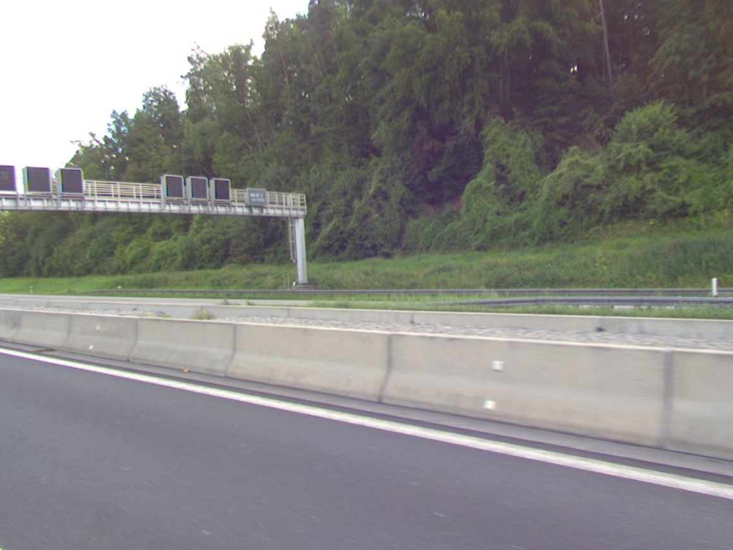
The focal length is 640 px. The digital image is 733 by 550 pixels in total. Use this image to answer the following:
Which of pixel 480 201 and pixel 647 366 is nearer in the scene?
pixel 647 366

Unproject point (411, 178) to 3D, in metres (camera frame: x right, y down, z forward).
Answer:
(4.74, -9.55, 64.76)

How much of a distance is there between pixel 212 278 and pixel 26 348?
189 feet

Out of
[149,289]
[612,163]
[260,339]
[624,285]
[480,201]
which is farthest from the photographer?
[149,289]

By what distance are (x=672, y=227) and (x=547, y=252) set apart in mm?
8905

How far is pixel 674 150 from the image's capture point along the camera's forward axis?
44.8 m

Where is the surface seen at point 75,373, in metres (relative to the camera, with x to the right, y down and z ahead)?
(-5.05, 1.68, 11.54)

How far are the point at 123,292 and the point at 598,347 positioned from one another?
81687mm

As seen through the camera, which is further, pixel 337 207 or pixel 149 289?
pixel 149 289

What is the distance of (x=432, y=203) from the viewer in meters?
68.1

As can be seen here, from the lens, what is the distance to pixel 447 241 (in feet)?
187

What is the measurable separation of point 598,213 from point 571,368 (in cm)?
4246

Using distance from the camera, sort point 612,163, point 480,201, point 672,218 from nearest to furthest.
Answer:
point 672,218 < point 612,163 < point 480,201

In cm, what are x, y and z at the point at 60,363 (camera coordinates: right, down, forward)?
(-599, 170, 1303)

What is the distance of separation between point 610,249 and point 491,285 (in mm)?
8815

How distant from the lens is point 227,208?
5021 centimetres

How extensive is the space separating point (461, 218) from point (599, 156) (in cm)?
1259

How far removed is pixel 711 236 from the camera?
39.4 meters

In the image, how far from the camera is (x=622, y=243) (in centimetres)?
4210

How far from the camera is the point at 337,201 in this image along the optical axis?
229ft

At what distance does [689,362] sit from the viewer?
5.39 meters

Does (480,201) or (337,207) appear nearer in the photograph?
(480,201)

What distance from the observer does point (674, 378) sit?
216 inches
